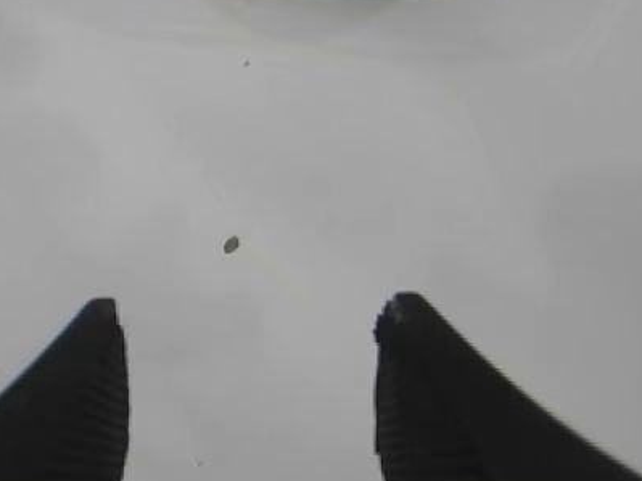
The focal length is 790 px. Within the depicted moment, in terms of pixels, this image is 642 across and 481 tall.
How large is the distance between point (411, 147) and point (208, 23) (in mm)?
89

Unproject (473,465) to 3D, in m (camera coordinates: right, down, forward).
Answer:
(0.014, 0.021, 0.080)

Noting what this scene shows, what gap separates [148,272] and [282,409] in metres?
0.076

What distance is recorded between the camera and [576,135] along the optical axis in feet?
0.968

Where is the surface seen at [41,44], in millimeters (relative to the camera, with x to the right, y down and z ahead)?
(-107, -75, 290)

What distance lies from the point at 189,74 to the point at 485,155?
0.377 feet

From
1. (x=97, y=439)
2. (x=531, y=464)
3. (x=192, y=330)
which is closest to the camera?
(x=531, y=464)

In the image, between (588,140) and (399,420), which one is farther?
(588,140)

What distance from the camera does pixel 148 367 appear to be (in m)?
0.322

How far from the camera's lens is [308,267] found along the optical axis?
310mm

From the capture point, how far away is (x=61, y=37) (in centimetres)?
28.9

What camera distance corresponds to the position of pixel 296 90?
293 mm

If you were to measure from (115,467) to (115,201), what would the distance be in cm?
20.7

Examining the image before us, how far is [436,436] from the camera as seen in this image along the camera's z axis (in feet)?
0.306

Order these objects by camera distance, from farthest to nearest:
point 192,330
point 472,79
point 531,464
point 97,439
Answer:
point 192,330 → point 472,79 → point 97,439 → point 531,464

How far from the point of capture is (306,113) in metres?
0.295

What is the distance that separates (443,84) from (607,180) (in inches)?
2.72

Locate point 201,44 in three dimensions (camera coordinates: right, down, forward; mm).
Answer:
(-45, -74, 289)

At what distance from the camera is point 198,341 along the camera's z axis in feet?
1.045

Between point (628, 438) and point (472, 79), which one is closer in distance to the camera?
point (472, 79)

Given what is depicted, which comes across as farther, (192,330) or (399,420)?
(192,330)

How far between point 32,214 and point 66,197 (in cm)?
1.6

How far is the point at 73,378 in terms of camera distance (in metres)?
0.091
